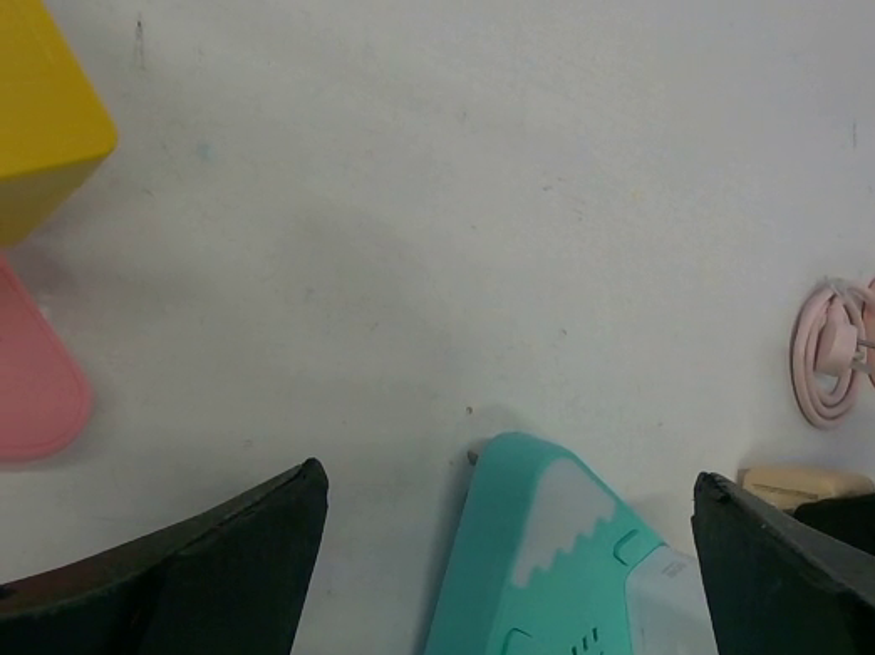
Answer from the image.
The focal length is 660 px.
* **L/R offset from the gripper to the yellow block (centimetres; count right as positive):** -7
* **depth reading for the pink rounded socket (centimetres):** 16
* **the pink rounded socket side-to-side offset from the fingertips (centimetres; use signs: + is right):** -11
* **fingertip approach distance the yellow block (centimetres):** 2
